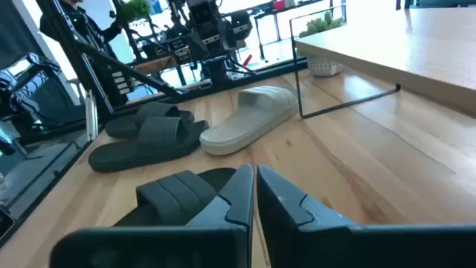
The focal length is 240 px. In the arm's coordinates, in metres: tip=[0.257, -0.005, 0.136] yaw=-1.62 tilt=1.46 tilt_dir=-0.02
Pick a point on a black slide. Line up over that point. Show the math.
Black slide: pixel (166, 141)
Going straight down, the gripper lands: below the image
Gap right in the image ≈ -0.176 m
Gap up in the image ≈ 0.305 m
Image right, in the arm's axes = (cos(yaw), sin(yaw)) = (cos(-1.62), sin(-1.62)) = (-0.049, -0.999)
Image up, in the arm's axes = (-sin(yaw), cos(yaw)) = (0.999, -0.049)
Move = gap right * image right + gap up * image up = -0.176 * (-0.049, -0.999) + 0.305 * (0.999, -0.049) = (0.313, 0.161) m
Goal = tip + move = (0.257, -0.005) + (0.313, 0.161) = (0.570, 0.156) m
Length of the move = sqrt(0.313^2 + 0.161^2) = 0.352 m
Already lined up (within 0.02 m)? 0.352 >= 0.02, so no
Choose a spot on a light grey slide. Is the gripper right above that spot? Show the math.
Light grey slide: pixel (266, 103)
Going straight down, the gripper lands: below the image
Gap right in the image ≈ 0.021 m
Gap up in the image ≈ 0.364 m
Image right, in the arm's axes = (cos(yaw), sin(yaw)) = (cos(-1.62), sin(-1.62)) = (-0.049, -0.999)
Image up, in the arm's axes = (-sin(yaw), cos(yaw)) = (0.999, -0.049)
Move = gap right * image right + gap up * image up = 0.021 * (-0.049, -0.999) + 0.364 * (0.999, -0.049) = (0.363, -0.039) m
Goal = tip + move = (0.257, -0.005) + (0.363, -0.039) = (0.620, -0.044) m
Length of the move = sqrt(0.363^2 + (-0.039)^2) = 0.365 m
Lined up (within 0.02 m)? 0.365 >= 0.02, so no
